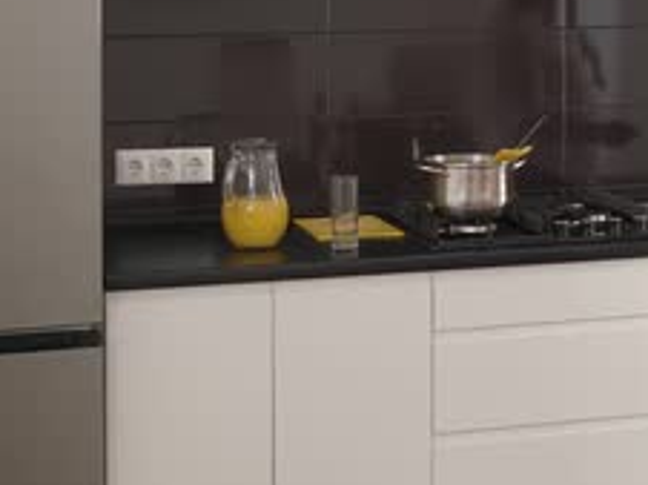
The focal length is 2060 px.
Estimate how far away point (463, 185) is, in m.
4.234
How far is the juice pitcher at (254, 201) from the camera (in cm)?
409.4
